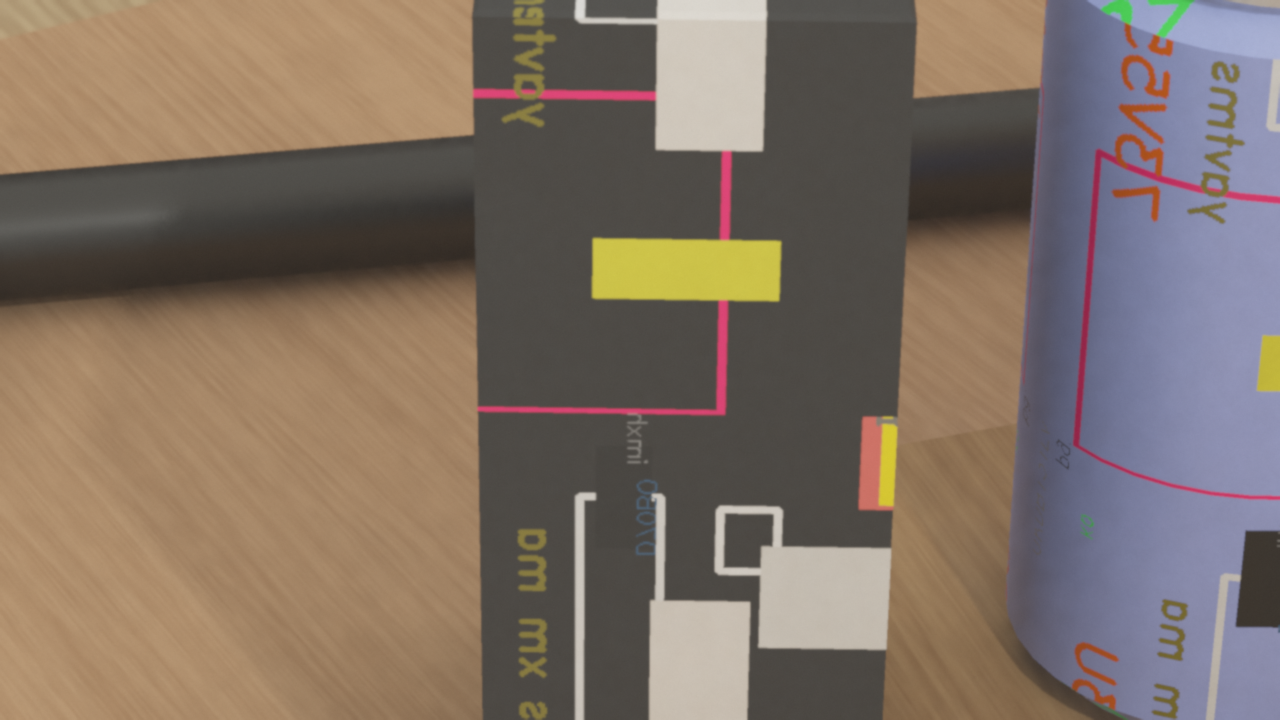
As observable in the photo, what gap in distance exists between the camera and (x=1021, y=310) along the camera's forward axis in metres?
0.78

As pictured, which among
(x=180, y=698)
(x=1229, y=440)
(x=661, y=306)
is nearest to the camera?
(x=661, y=306)

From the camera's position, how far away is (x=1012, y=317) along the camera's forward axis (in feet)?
2.54

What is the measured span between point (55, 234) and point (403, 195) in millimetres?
68

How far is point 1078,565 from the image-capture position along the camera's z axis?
64.6 cm

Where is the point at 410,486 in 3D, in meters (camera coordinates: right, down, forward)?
(-0.042, 0.023, 0.720)

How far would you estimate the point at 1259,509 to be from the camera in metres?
0.62

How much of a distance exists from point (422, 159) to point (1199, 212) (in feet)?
0.71

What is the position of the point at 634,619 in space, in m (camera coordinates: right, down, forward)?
(-0.001, 0.038, 0.576)

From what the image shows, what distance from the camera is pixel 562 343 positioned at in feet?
1.81

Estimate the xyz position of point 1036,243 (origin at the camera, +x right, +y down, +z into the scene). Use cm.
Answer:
(6.4, -1.9, 63.6)

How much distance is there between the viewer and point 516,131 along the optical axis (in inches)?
21.07

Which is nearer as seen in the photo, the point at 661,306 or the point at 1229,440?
the point at 661,306

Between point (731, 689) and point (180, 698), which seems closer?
point (731, 689)

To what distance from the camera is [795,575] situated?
572 millimetres

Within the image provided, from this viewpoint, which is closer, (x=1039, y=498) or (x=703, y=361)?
(x=703, y=361)

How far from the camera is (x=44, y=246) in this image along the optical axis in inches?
29.96

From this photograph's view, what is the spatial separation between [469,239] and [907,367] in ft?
0.30

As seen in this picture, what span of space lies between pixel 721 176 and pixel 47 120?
1.096 feet

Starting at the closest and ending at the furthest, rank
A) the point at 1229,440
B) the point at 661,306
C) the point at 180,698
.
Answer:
the point at 661,306 < the point at 1229,440 < the point at 180,698

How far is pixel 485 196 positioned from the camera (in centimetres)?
54.0

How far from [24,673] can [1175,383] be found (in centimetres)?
20.1

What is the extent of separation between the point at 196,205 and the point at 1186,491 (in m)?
0.23
